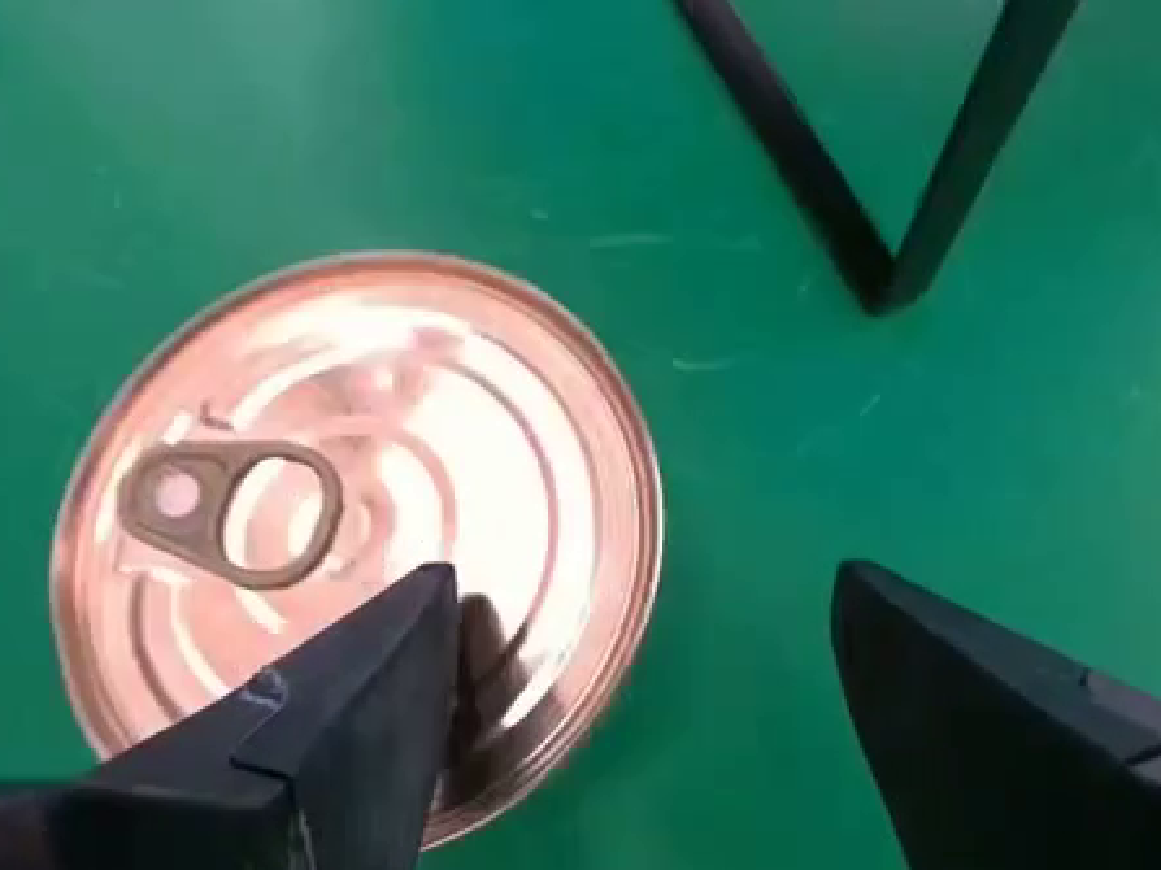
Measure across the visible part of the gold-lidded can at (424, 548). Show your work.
Real span ≈ 8.9 cm
Edge pixels: (82, 455), (651, 610)
Apparent span = √((651 - 82)² + (610 - 455)²) = 590 px
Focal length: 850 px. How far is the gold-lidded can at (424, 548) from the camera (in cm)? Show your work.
Distance from the camera = focal length · real span / apparent span = 850 · 8.9 / 590 = 12.8 cm
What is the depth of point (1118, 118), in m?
0.179
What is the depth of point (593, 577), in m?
0.119
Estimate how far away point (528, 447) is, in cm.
12.5
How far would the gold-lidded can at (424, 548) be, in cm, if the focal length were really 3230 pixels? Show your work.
Distance from the camera = focal length · real span / apparent span = 3230 · 8.9 / 590 = 48.7 cm
